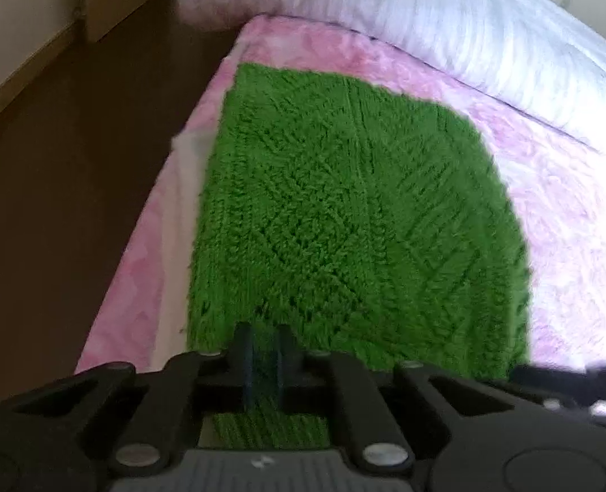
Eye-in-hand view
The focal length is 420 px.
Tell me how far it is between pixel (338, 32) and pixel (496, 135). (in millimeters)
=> approximately 268 millimeters
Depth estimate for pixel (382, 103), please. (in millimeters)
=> approximately 299 millimeters
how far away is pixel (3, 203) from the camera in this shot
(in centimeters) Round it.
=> approximately 91 centimeters
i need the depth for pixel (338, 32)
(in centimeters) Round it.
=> approximately 55 centimeters
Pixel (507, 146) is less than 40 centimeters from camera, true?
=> nope
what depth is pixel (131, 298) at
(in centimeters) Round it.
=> approximately 25 centimeters
